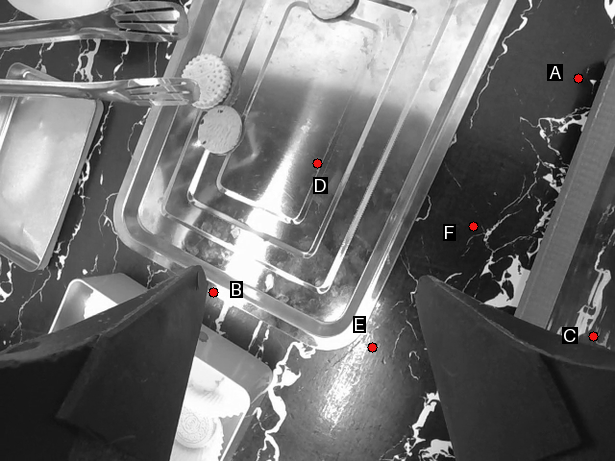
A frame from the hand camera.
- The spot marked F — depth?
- 29.1 centimeters
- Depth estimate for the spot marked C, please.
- 27.2 centimeters
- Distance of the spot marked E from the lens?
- 31.0 centimeters
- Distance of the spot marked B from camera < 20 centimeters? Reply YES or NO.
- NO
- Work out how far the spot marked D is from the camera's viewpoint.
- 32.0 centimeters
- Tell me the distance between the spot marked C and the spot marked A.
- 19.0 centimeters
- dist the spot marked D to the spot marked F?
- 13.5 centimeters
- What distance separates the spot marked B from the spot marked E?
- 14.6 centimeters
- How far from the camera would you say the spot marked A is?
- 27.3 centimeters
